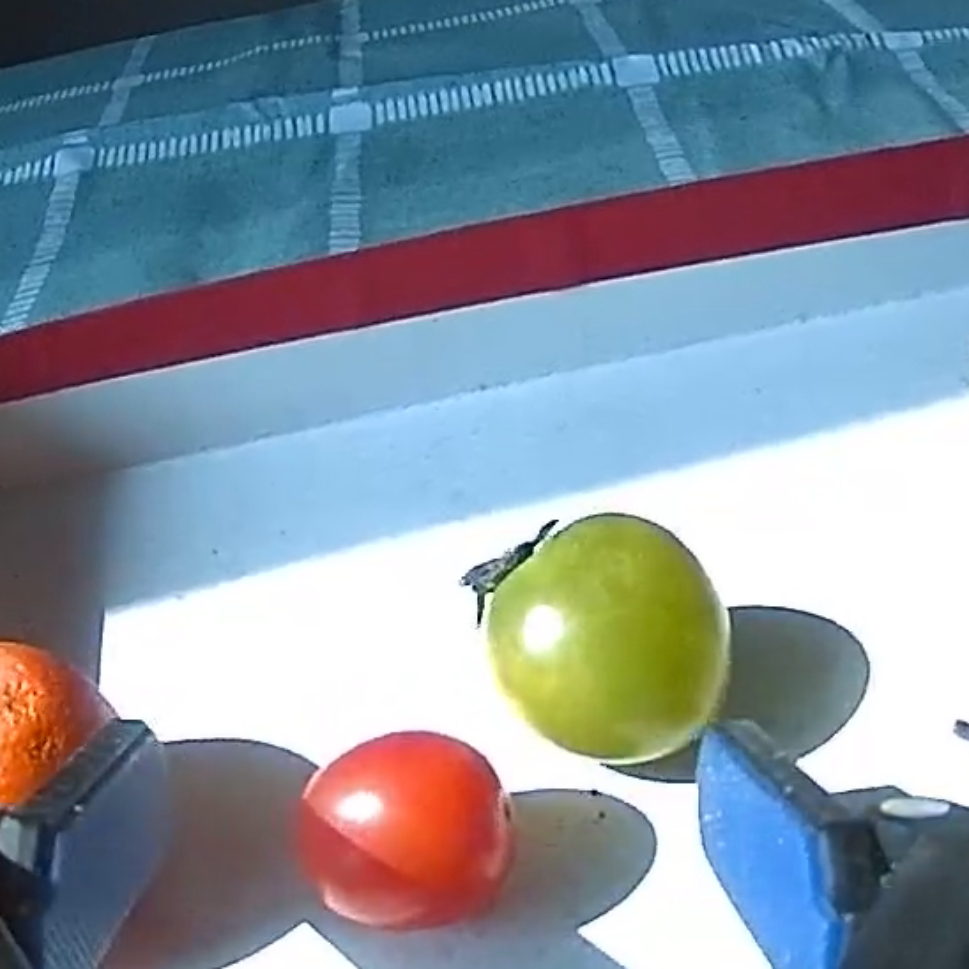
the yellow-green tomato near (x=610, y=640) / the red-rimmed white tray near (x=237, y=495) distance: 10.2 centimetres.
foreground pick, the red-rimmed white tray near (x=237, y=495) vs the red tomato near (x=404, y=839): The red tomato.
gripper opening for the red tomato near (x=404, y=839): 2.7 centimetres.
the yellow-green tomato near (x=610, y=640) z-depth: 17.1 centimetres.
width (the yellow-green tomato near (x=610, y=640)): 3.2 centimetres.
